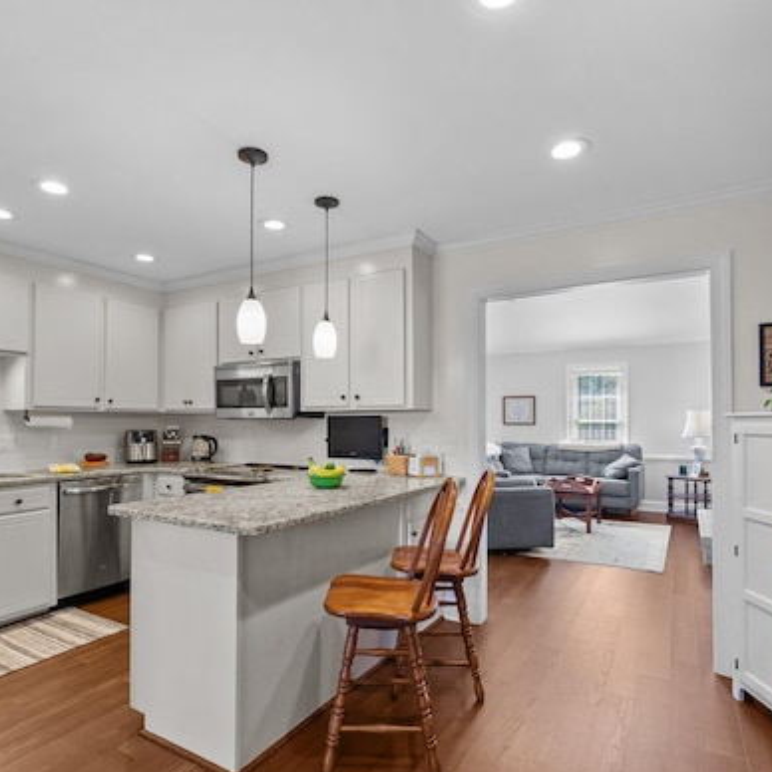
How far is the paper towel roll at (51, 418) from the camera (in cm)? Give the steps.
Edge pixels: (22, 417), (73, 423)
True size ≈ 38.0 cm
Apparent size = √((73 - 22)² + (423 - 417)²) = 51 px
Focal length ≈ 560 px
Depth = focal length × true size / apparent size = 560 × 38.0 / 51 = 417.3 cm
